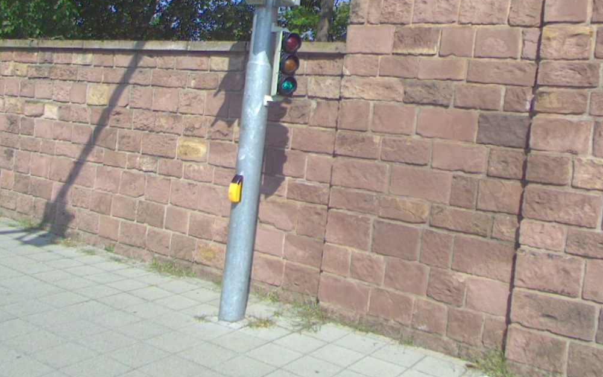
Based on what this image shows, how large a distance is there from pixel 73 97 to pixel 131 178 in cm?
131

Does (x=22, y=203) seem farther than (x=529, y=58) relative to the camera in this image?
Yes

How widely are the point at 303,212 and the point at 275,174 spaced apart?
43 cm

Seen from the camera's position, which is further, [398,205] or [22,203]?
[22,203]

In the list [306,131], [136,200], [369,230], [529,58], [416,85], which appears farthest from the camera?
[136,200]

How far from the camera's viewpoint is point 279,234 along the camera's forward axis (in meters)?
5.07

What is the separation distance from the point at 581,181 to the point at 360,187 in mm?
1587

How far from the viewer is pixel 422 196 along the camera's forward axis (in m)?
4.30

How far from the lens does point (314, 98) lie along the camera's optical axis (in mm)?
4893

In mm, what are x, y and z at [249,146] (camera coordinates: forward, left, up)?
(4327, 378, 295)

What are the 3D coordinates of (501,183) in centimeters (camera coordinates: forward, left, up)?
(397, -135, 4)

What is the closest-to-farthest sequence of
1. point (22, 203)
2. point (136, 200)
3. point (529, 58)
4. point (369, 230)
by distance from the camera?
point (529, 58)
point (369, 230)
point (136, 200)
point (22, 203)

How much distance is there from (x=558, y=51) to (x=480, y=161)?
853mm

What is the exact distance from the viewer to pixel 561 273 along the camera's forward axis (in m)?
3.73

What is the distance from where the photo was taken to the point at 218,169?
5.47 m

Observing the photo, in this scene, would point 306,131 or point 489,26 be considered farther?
point 306,131

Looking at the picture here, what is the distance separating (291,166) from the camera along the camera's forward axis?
5.01 m

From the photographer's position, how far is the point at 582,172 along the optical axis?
144 inches

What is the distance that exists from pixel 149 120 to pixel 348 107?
233 cm

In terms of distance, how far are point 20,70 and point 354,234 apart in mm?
4966

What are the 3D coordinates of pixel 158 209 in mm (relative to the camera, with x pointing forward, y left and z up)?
(5876, 1396, -191)

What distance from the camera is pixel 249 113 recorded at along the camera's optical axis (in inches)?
170

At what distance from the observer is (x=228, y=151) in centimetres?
538
